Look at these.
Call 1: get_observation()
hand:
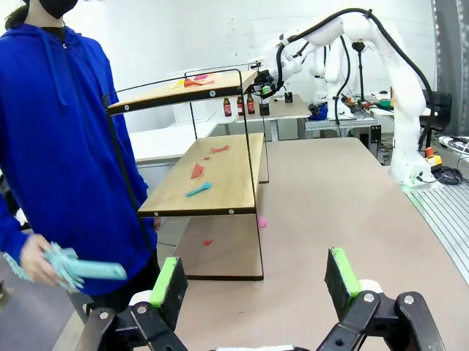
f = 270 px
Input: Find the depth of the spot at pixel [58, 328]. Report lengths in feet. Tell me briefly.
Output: It's 4.0 feet away.
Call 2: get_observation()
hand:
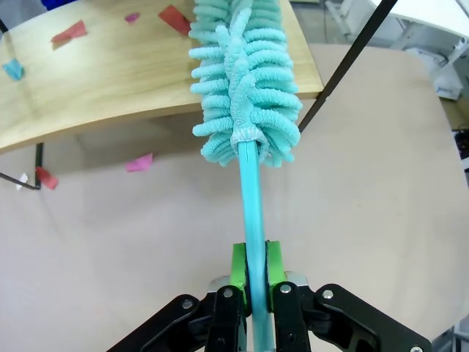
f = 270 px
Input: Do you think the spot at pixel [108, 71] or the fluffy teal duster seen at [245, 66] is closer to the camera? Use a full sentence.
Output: It looks like the fluffy teal duster seen at [245, 66] is nearer.
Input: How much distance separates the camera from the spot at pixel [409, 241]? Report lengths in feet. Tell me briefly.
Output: About 1.2 feet.
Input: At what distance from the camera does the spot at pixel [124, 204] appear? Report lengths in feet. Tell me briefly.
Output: The camera is 1.1 feet from the spot at pixel [124, 204].
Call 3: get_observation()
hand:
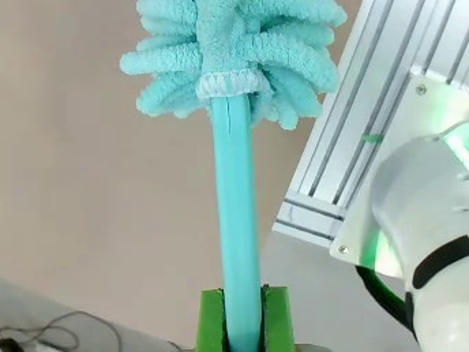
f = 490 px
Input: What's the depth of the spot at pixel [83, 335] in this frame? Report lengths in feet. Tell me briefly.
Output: 5.9 feet from the camera.
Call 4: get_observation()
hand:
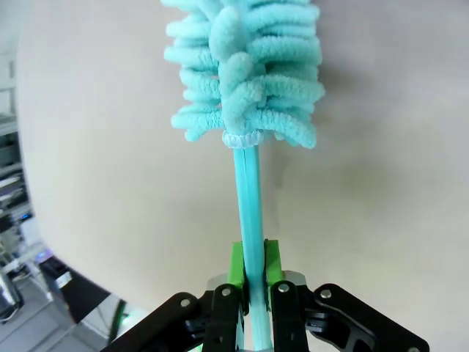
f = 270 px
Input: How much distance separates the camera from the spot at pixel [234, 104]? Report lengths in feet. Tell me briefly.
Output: It's about 0.4 feet away.
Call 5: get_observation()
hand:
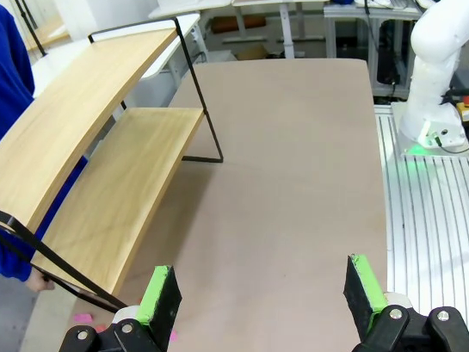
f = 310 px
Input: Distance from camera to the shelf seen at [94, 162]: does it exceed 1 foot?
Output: Yes
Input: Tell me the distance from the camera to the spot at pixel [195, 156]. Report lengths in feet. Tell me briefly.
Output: 2.5 feet.
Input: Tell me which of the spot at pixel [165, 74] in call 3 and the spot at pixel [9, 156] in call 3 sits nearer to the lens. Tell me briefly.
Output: I'd say the spot at pixel [165, 74] in call 3.
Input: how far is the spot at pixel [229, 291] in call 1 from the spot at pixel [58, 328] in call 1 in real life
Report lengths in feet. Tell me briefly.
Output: Around 5.1 feet.
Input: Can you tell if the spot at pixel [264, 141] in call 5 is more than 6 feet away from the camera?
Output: No
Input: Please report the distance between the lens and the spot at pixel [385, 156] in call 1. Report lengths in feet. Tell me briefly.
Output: It's roughly 9.5 feet from the lens.
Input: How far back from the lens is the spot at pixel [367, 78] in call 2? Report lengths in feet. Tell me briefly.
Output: It's 1.4 feet away.
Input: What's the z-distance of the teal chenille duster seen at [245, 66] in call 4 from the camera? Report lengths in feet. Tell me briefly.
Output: 0.4 feet, roughly.
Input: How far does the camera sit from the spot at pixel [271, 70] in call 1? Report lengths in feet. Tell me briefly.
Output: That's 3.4 feet.
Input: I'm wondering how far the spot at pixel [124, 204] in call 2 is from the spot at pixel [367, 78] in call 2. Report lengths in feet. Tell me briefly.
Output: My estimate is 1.6 feet.
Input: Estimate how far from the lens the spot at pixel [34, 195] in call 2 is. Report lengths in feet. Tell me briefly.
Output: Depth: 1.1 feet.
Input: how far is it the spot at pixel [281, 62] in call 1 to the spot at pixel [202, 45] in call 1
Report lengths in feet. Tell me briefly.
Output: About 7.6 feet, straight-line.
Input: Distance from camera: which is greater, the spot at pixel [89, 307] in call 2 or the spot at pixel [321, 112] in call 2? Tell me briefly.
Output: Looks like the spot at pixel [321, 112] in call 2.
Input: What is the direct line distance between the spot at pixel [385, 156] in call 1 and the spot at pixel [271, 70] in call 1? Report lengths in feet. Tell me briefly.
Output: Looks like 8.2 feet.
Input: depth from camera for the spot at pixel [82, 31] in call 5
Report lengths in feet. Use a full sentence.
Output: The spot at pixel [82, 31] in call 5 sits about 5.6 feet away.
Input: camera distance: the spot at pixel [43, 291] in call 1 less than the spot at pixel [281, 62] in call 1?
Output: No
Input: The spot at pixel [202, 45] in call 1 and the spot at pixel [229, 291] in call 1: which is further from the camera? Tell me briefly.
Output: Farther: the spot at pixel [202, 45] in call 1
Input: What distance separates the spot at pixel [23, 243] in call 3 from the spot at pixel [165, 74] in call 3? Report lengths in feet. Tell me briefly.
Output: Close to 1.3 feet.
